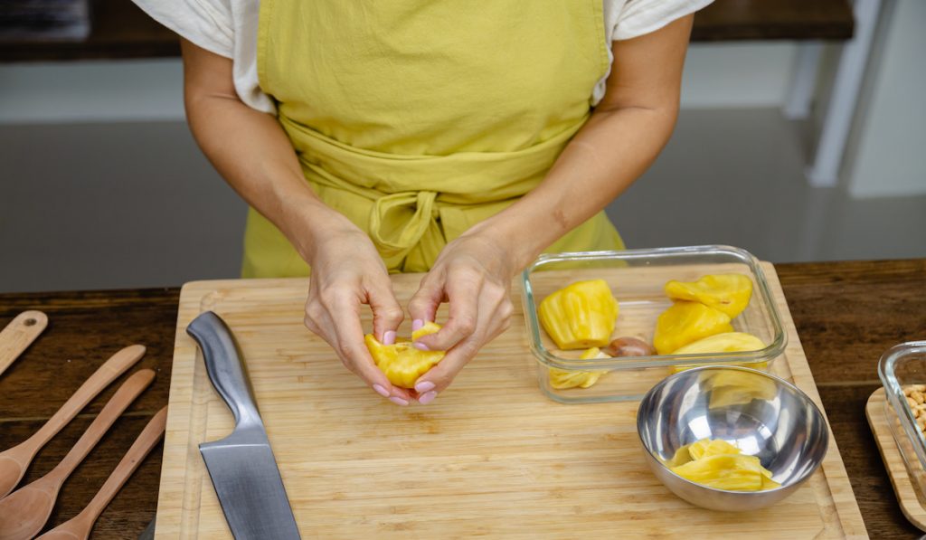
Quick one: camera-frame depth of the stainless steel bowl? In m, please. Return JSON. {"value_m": 1.15}
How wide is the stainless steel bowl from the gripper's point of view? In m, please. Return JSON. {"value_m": 0.15}
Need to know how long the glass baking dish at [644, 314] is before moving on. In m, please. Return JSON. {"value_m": 0.21}
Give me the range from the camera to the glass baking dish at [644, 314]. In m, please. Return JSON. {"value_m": 1.28}
